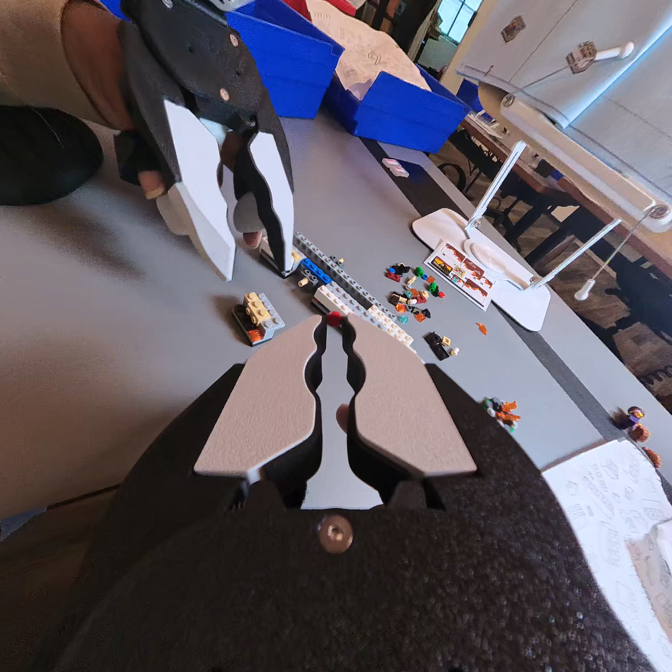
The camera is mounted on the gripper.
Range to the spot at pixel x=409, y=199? That's 463 millimeters.
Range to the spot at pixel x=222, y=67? That's 166 millimeters.
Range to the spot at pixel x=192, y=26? That's 154 millimeters.
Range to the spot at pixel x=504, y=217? That's 2434 millimeters.
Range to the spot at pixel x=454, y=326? That's 311 millimeters.
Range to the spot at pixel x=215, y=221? That's 160 millimeters.
